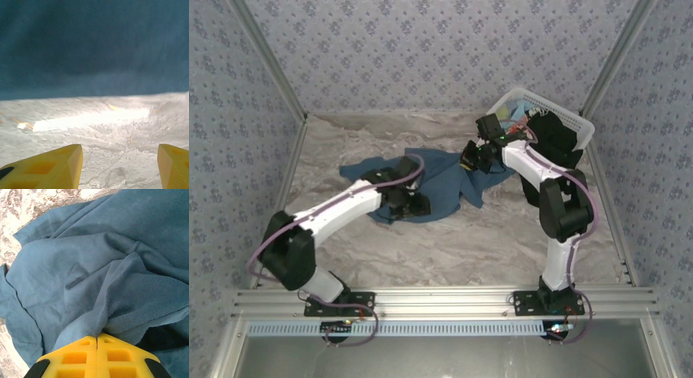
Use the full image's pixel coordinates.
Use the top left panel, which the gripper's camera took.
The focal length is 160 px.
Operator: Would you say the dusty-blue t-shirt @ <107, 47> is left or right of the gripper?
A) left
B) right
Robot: A) left
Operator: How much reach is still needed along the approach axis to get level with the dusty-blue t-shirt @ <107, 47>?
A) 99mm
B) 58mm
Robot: A) 99mm
